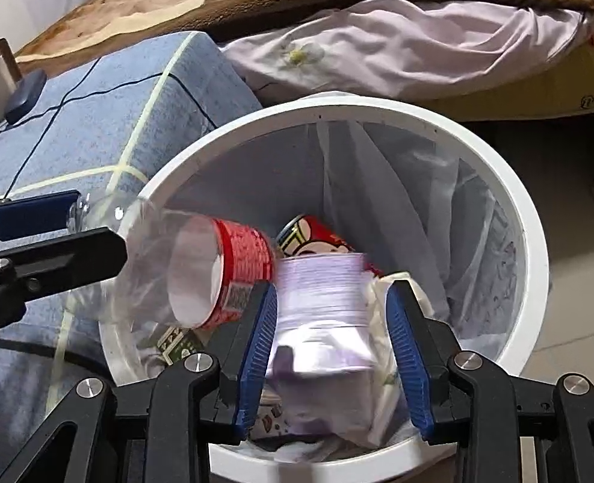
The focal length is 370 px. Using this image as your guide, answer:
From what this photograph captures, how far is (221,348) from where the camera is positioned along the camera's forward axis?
0.090 meters

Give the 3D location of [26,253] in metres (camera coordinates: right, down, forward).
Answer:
(-0.090, 0.007, 0.100)

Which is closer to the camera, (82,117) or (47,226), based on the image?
(47,226)

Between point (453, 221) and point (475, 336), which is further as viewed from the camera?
point (453, 221)

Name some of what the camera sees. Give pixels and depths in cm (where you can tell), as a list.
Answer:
- red printed wrapper [312, 238]: 26.5 cm
- purple carton [324, 313]

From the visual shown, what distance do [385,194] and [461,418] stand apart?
0.231 metres

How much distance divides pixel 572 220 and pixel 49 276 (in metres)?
0.945

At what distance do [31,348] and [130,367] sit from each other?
88 millimetres

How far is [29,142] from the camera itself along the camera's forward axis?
354mm

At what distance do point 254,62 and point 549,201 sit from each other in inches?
29.16

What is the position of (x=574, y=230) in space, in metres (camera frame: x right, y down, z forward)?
(0.637, -0.006, 0.683)

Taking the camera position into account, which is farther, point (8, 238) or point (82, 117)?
point (82, 117)

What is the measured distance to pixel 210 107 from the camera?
41.9 centimetres

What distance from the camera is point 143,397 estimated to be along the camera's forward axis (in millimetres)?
77

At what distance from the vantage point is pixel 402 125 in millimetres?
234

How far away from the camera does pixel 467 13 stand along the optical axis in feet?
1.520

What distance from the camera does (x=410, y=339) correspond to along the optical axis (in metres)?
0.090

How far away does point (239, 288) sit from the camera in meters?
0.179
